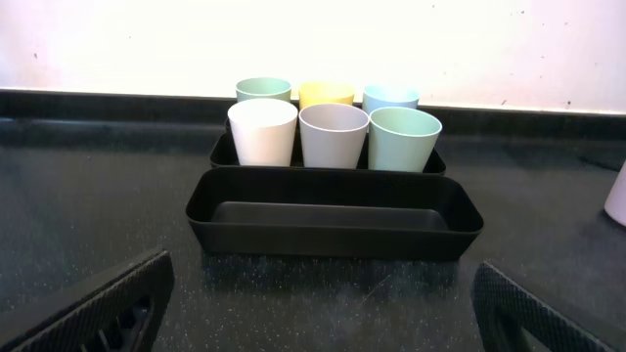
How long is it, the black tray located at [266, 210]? approx. 265mm
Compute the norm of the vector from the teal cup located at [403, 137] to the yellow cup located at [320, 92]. approx. 168mm
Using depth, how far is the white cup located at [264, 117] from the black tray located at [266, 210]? approx. 118mm
